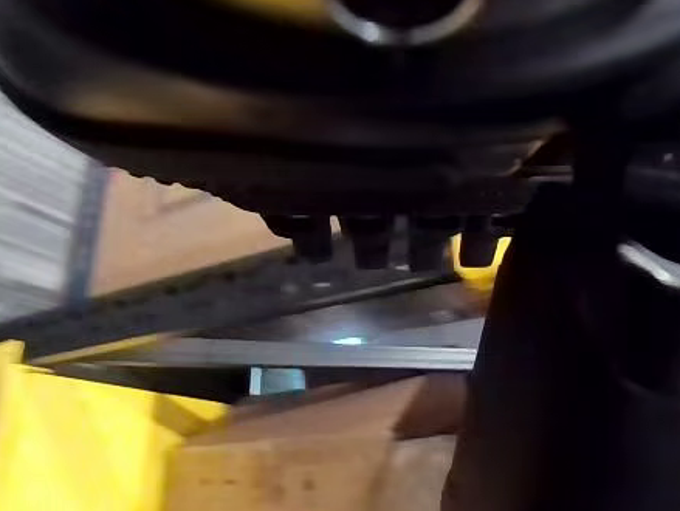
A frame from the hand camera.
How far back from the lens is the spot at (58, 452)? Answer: 0.471 meters
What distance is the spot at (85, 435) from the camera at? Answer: 0.493 meters
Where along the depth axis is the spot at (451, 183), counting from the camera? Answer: 0.067 meters
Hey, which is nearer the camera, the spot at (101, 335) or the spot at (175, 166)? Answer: the spot at (175, 166)
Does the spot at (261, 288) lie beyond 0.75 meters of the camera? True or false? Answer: false
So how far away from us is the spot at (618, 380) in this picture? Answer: 0.039 meters
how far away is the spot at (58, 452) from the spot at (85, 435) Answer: 0.028 meters
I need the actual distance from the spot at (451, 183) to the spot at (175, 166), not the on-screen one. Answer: 0.037 meters
